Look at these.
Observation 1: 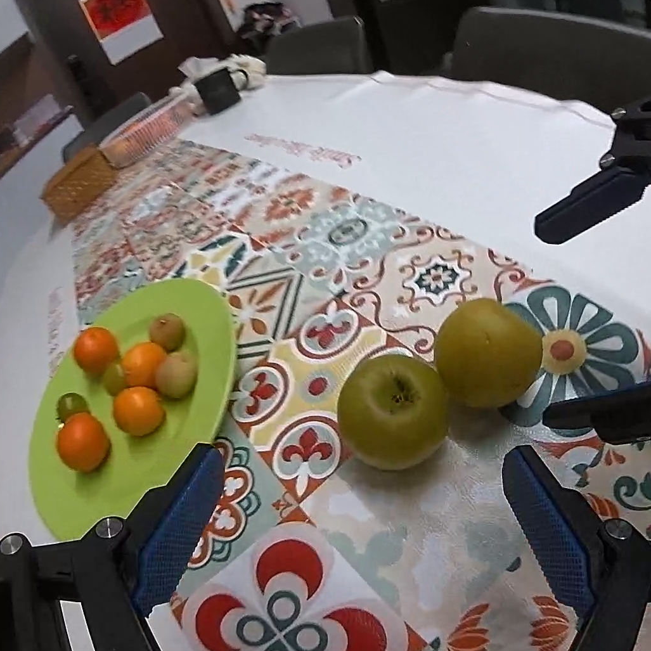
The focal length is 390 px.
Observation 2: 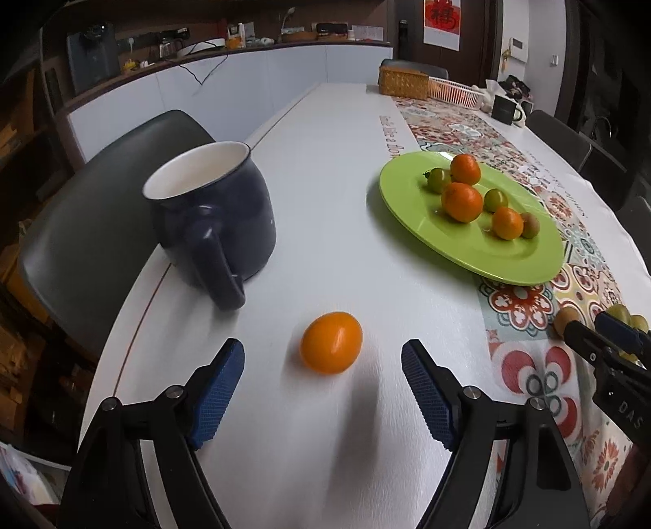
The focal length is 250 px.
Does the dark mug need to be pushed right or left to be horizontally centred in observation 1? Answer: right
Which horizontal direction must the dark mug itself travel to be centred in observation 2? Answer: right
